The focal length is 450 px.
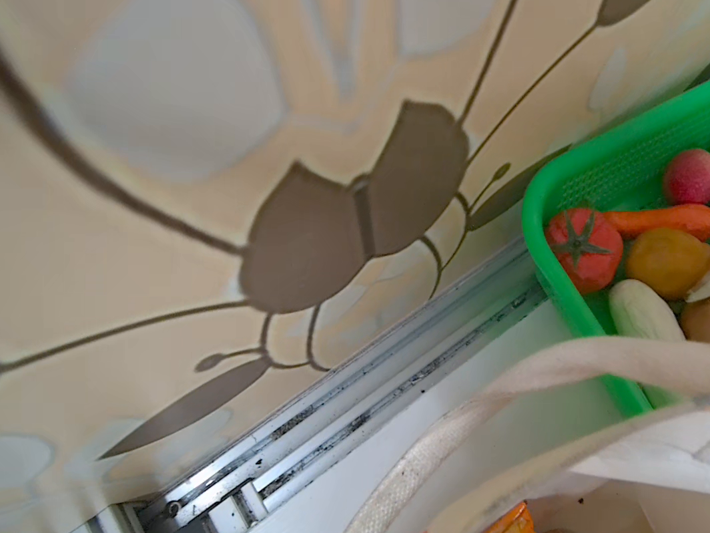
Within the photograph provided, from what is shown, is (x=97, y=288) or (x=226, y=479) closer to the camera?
(x=97, y=288)

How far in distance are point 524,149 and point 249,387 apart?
26.5 cm

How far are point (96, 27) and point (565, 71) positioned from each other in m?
0.233

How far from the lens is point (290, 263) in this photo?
25.0cm

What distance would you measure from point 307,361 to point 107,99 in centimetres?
28.3

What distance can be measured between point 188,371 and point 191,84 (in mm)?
179

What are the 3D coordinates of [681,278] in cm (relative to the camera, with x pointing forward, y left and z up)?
(34.8, -29.0, -0.9)

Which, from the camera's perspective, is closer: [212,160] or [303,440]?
[212,160]

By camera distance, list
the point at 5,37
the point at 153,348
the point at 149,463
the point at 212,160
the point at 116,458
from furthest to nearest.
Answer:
the point at 149,463 > the point at 116,458 > the point at 153,348 > the point at 212,160 > the point at 5,37

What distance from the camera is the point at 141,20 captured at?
12.6cm

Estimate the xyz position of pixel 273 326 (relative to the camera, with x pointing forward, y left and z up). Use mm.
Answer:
(301, 49, -37)

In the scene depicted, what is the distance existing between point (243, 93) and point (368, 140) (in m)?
0.065

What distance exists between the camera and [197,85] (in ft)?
0.478

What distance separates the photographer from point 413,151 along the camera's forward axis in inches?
9.16

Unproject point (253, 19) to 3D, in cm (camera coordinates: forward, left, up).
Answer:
(13.8, 2.6, 6.3)

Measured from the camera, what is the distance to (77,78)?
12.9 cm

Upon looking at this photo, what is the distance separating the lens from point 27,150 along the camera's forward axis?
0.137 metres

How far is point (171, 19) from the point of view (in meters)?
0.129

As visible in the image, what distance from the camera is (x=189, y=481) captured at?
0.424 meters

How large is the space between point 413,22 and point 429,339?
31.6 cm

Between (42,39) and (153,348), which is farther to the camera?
(153,348)

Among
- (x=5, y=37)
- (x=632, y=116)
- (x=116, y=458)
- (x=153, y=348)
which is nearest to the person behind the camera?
(x=5, y=37)

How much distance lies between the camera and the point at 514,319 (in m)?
0.413
